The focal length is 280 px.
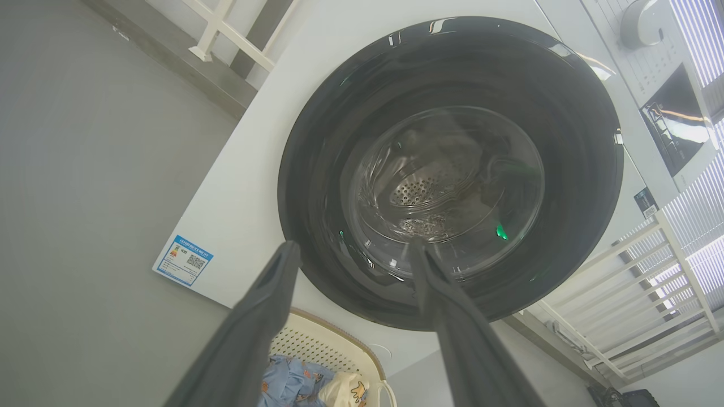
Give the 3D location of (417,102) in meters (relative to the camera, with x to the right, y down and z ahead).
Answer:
(0.069, -0.148, 0.349)

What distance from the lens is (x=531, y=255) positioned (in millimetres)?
454

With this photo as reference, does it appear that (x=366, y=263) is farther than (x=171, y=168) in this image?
No

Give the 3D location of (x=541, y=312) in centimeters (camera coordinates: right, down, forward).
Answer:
(121.3, 64.1, 185.3)

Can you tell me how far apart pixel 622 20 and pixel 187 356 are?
798mm

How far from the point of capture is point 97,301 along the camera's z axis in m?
0.431

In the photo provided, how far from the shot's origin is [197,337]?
0.503m

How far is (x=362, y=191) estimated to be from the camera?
44.7cm

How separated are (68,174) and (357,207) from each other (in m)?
0.592

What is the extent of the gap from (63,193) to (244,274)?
38.3 centimetres

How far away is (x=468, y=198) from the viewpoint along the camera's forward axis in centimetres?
46.9

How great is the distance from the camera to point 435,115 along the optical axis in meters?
0.372

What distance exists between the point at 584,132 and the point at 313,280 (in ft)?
1.432

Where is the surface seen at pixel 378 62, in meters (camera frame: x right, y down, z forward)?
(0.018, -0.172, 0.301)

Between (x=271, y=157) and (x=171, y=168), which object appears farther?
(x=171, y=168)

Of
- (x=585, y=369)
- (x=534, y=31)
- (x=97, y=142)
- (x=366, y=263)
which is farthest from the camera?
(x=585, y=369)

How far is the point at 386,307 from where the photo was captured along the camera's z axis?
49.9 cm

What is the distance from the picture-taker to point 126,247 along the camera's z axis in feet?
1.696

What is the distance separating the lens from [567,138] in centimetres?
34.9

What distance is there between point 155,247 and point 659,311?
2.849m

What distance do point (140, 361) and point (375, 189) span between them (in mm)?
463

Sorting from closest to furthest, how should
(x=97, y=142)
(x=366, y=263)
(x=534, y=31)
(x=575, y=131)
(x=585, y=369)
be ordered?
(x=534, y=31)
(x=575, y=131)
(x=366, y=263)
(x=97, y=142)
(x=585, y=369)

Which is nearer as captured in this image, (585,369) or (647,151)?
(647,151)
